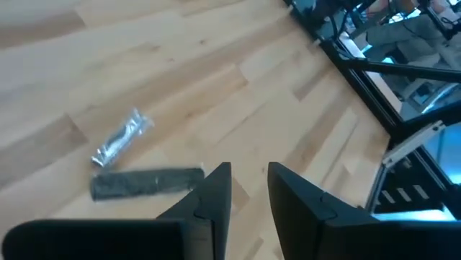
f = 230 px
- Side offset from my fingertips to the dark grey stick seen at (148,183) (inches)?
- left: 4.2in
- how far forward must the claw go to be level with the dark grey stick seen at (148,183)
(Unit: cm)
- 13.4cm
